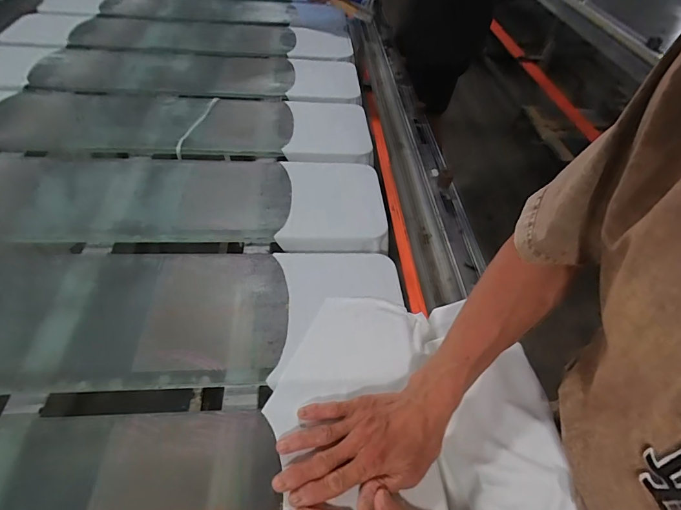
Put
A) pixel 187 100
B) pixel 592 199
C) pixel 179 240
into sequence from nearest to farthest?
1. pixel 592 199
2. pixel 179 240
3. pixel 187 100

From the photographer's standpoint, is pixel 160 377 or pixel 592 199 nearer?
pixel 592 199

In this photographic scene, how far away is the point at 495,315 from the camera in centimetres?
39.8

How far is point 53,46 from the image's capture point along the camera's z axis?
1.08m

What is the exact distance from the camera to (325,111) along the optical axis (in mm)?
933

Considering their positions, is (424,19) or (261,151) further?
(424,19)

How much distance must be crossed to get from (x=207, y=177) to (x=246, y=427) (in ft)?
1.45

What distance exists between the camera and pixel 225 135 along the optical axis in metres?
0.78

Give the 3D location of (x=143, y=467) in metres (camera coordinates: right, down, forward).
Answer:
(-0.193, 0.209, 0.392)

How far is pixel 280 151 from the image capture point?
77.4 centimetres

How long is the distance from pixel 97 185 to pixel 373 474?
0.61 meters

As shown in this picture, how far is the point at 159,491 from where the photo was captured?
0.38m

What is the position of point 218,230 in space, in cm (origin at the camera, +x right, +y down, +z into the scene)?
(-18.7, -3.8, 61.1)

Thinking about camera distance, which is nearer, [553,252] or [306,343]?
[553,252]

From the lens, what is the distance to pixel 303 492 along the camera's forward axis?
1.230 feet

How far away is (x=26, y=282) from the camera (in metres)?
0.52

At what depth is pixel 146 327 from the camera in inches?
19.15

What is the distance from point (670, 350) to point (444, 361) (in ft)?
0.69

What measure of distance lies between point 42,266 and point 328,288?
1.270 ft

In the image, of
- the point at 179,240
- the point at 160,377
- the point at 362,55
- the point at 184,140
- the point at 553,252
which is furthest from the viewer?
the point at 362,55

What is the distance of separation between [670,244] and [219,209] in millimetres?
562

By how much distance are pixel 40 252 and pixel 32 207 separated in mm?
99

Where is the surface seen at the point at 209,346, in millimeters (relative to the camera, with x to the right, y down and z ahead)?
(-158, 110, 481)
